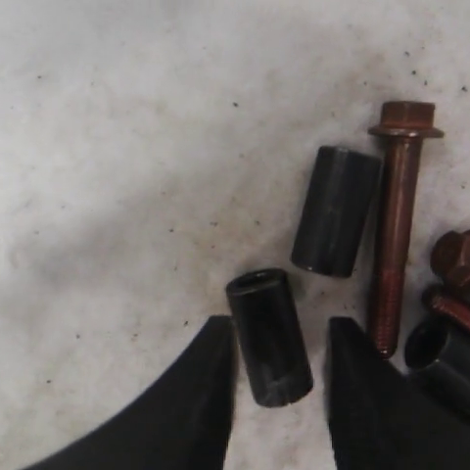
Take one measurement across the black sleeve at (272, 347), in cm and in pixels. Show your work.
Real size ≈ 3.7 cm
Endpoints: (253, 272), (287, 405)
Size in pixels = √((287 − 253)² + (405 − 272)²) = 137 px
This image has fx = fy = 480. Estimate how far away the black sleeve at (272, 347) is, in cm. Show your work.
Depth = focal length × real size / size in pixels = 480 × 3.7 / 137 = 13.0 cm
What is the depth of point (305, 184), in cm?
14.0
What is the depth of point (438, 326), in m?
0.144
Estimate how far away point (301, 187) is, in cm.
14.0
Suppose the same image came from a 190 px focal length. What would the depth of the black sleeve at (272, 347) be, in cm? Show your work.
Depth = focal length × real size / size in pixels = 190 × 3.7 / 137 = 5.1 cm
